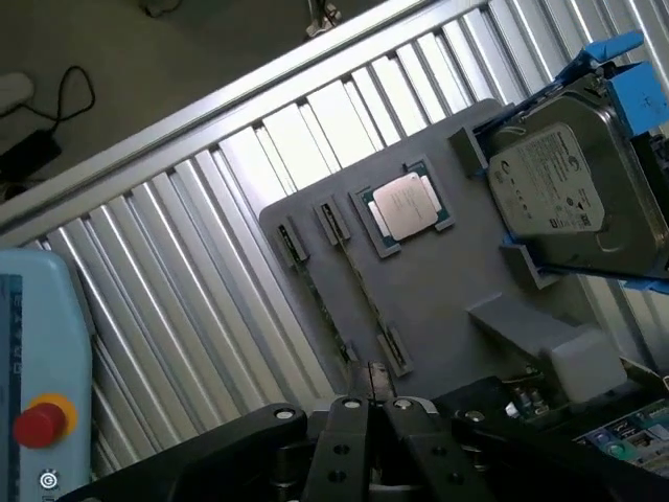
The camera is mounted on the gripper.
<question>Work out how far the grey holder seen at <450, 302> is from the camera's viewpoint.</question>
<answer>Approximately 32.6 centimeters</answer>
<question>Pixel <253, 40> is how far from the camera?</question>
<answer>Approximately 118.0 centimeters</answer>
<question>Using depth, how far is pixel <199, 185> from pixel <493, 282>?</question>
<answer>Approximately 24.9 centimeters</answer>
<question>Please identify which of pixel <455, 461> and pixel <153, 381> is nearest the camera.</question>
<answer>Pixel <455, 461></answer>
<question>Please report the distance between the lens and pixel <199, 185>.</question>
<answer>Approximately 33.5 centimeters</answer>
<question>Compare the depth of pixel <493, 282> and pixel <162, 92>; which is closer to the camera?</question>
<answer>Pixel <493, 282></answer>
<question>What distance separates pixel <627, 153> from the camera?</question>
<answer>Approximately 17.4 centimeters</answer>
